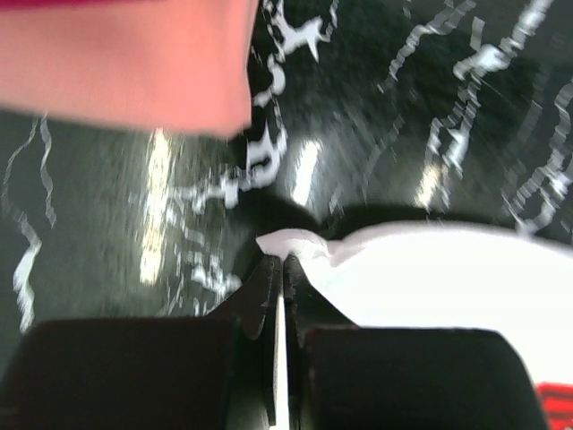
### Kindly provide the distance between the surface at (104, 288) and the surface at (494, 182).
20 centimetres

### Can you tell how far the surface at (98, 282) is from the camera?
17 centimetres

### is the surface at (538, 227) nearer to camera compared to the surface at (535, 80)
No

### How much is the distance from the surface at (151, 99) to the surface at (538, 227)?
20 centimetres

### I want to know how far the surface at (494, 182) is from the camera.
17 centimetres

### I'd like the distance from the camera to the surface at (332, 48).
14 centimetres

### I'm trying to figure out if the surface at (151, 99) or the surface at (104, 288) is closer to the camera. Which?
The surface at (151, 99)

